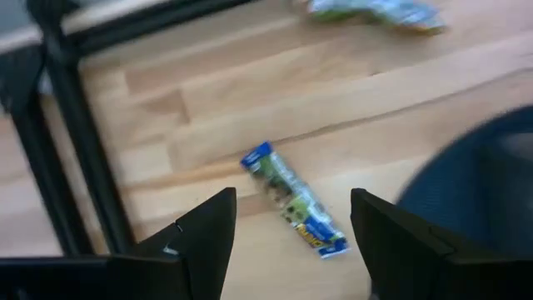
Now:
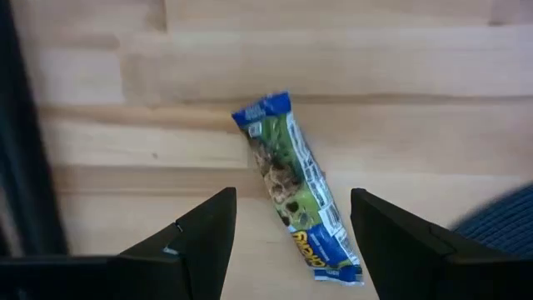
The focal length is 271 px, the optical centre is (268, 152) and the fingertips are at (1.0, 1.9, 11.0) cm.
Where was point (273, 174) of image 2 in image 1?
[272, 191]
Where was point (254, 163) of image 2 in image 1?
[260, 188]
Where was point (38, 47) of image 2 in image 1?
[117, 152]
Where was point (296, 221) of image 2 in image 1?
[296, 218]
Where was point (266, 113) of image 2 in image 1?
[260, 155]
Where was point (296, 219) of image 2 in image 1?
[295, 217]
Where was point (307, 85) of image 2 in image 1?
[280, 132]
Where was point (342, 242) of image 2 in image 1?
[329, 224]
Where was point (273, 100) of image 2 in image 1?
[262, 147]
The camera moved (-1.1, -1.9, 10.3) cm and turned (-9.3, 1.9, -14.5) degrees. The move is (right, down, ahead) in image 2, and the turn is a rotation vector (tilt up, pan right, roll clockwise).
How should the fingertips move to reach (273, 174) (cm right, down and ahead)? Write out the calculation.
In image 1: (272, 191)
Lens distortion: small
With the camera's turn undone = (272, 191) rotated by (9.3, -1.9, 14.5) degrees = (259, 146)
Parallax in y = 146 - 174 = -28 px
Pixels from centre = 146 - 152 = -6 px
Depth = (focal length * move down - pixels from centre * move ahead) / parallax = (271 * (-1.9) - (-6) * 10.3) / (-28) = (-514.9 - (-61.8)) / (-28) = -453.1 / (-28) = 16.2 cm
Right of the camera = (x - centre x) * depth / focal length = (273 - 268) * 16.2 / 271 = 0.3 cm
Down from the camera = (y - centre y) * depth / focal length = (174 - 152) * 16.2 / 271 = 1.3 cm
From the fingertips = (right, down, depth) - fingertips = (0.3, 1.3, 16.2) - (1.0, 1.9, 11.0) = (-0.7, -0.6, 5.2) cm
Between the fingers? no
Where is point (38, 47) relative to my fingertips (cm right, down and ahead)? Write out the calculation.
In image 1: (117, 152)
Lens distortion: small
With the camera's turn undone = (117, 152) rotated by (9.3, -1.9, 14.5) degrees = (112, 67)
Parallax in x = 112 - 38 = 74 px
Pixels from centre = 112 - 268 = -156 px
Depth = (focal length * move right - pixels from centre * move ahead) / parallax = (271 * (-1.1) - (-156) * 10.3) / 74 = (-298.1 - (-1606.8)) / 74 = 1308.7 / 74 = 17.7 cm
Right of the camera ≈ -15.3 cm
Down from the camera ≈ -7.0 cm
From the fingertips = (right, down, depth) - fingertips = (-15.3, -7.0, 17.7) - (1.0, 1.9, 11.0) = (-16.3, -8.9, 6.7) cm
Between the fingers? no
